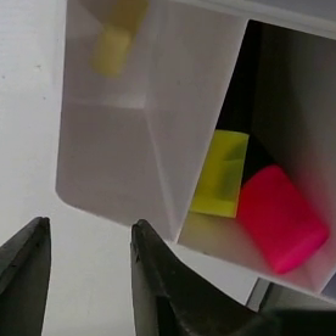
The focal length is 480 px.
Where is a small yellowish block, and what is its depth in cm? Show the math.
Location: (111, 50)
Opposite edges: (101, 27), (134, 40)
Apparent span = √((134 - 101)² + (40 - 27)²) = 35 px
Real span ≈ 1.6 cm
Distance from the camera = focal length × real span / apparent span = 480 × 1.6 / 35 = 21.9 cm
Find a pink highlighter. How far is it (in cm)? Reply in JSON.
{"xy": [280, 219], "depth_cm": 17.1}
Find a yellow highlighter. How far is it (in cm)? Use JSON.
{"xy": [221, 174], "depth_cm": 18.1}
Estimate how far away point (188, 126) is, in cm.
17.0
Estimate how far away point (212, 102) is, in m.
0.14
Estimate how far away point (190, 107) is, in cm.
16.9
